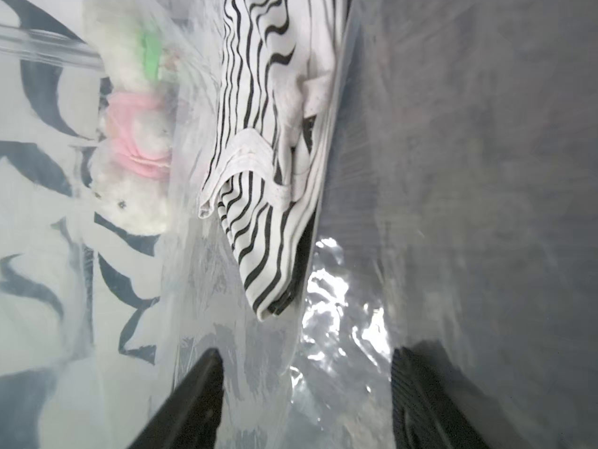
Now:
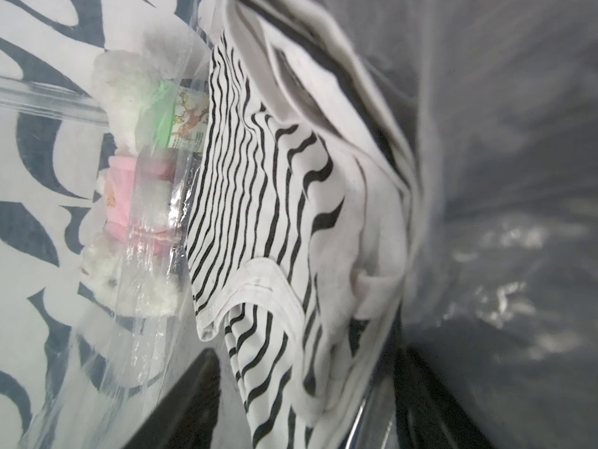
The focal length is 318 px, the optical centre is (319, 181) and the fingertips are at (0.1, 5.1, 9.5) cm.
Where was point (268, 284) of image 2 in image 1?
[248, 149]
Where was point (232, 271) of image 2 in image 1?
[222, 154]
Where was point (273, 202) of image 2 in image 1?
[248, 80]
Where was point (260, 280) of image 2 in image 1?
[241, 149]
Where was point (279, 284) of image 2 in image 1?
[254, 142]
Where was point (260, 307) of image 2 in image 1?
[243, 173]
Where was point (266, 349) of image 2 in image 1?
[249, 204]
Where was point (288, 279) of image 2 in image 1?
[260, 133]
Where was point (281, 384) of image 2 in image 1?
[258, 215]
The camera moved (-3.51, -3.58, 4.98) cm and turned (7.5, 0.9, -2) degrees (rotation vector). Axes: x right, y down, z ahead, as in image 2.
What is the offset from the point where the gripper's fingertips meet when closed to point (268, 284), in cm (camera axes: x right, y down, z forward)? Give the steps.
Match in image 1: (248, 149)
Lens distortion: small, but non-square pixels can throw off triangulation
Estimated depth ~ 15.1 cm
Right of the camera ~ -2.4 cm
Down from the camera ~ 4.6 cm
From the fingertips = (right, down, depth) - fingertips = (-2.4, 4.6, 15.1) - (0.1, 5.1, 9.5) = (-2.5, -0.5, 5.6) cm
Is that point where the fingertips would close? no
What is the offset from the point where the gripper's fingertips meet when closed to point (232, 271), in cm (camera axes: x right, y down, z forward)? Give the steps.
Match in image 1: (222, 154)
Lens distortion: small, but non-square pixels can throw off triangulation
Estimated depth ~ 18.9 cm
Right of the camera ~ -5.1 cm
Down from the camera ~ 5.0 cm
From the fingertips = (right, down, depth) - fingertips = (-5.1, 5.0, 18.9) - (0.1, 5.1, 9.5) = (-5.2, -0.1, 9.4) cm
Is that point where the fingertips would close? no
